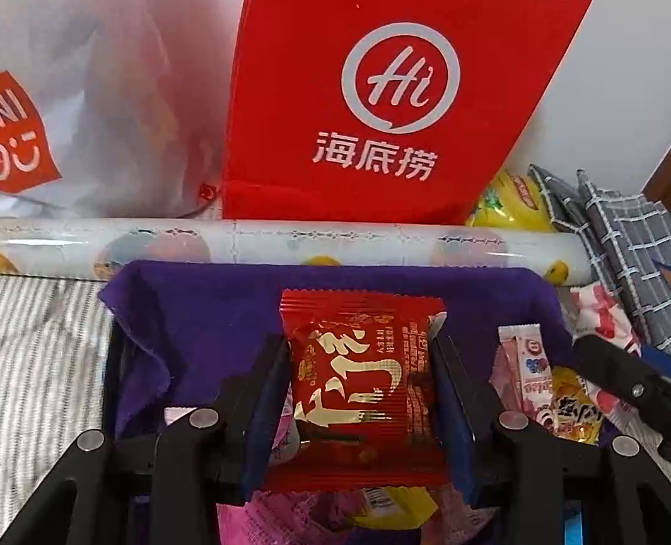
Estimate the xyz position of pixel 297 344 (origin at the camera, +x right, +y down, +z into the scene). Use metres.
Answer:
(-0.011, 0.020, 0.108)

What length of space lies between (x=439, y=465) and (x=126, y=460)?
77 mm

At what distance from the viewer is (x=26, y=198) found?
207 millimetres

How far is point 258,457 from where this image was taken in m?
0.077

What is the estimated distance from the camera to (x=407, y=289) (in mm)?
292

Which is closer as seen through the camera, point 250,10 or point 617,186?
point 250,10

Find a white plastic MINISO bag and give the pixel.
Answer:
[23,57]

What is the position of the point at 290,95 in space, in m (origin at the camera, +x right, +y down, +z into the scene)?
(-0.031, -0.118, 0.240)

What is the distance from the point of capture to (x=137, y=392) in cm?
18.7

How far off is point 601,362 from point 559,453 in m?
0.098

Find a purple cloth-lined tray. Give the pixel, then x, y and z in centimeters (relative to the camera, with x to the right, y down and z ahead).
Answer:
[224,315], at (-7.4, 2.9, 25.3)

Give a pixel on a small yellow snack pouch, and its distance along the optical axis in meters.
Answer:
[574,407], 0.213 meters

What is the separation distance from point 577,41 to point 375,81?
0.291 meters

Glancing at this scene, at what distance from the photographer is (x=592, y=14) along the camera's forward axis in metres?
0.290

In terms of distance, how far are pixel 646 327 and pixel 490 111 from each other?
0.856 ft

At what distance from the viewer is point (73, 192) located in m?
0.218

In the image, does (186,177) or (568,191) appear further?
(568,191)

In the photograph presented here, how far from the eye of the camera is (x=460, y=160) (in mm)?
294

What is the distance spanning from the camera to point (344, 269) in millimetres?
273

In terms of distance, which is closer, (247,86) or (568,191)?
(247,86)
